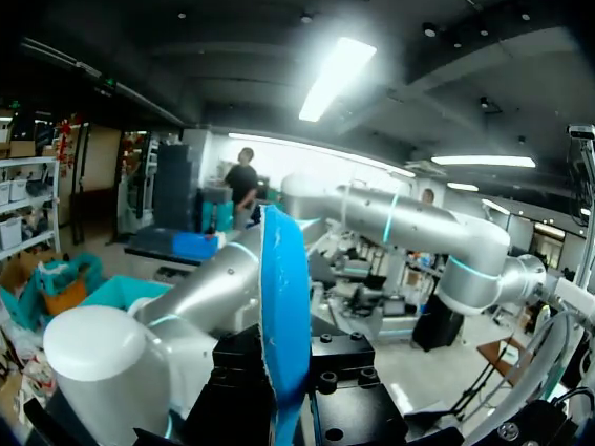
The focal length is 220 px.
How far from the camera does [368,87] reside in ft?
8.326

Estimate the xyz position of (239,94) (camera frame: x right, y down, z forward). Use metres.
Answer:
(-1.132, -2.585, 3.818)

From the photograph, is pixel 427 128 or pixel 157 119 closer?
pixel 427 128

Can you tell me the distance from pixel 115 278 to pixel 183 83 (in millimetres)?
4438

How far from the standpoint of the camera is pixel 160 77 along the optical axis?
268.4cm

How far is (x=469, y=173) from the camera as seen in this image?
13.975 ft

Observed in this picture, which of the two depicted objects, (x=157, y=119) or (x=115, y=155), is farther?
(x=157, y=119)

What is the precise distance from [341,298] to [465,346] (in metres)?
1.703

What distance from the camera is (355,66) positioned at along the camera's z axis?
1.340m

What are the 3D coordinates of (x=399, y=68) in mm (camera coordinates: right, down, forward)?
(1149, -1759, 1864)

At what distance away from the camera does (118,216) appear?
2.987 meters

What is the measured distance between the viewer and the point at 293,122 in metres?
4.796

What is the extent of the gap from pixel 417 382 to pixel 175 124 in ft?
19.723

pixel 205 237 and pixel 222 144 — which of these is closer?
pixel 205 237

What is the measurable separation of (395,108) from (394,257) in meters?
2.460

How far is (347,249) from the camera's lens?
3.657m

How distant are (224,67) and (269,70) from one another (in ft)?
2.425

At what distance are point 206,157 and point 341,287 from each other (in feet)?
14.042

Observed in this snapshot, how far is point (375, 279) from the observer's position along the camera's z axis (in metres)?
2.285

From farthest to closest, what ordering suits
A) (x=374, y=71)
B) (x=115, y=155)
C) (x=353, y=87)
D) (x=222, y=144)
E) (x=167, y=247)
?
1. (x=222, y=144)
2. (x=115, y=155)
3. (x=353, y=87)
4. (x=374, y=71)
5. (x=167, y=247)

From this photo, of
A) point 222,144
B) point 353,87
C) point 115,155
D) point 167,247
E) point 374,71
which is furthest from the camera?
point 222,144

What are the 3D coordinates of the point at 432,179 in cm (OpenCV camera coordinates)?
(359.7, -119.0, 505.4)

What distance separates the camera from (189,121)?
4274 mm
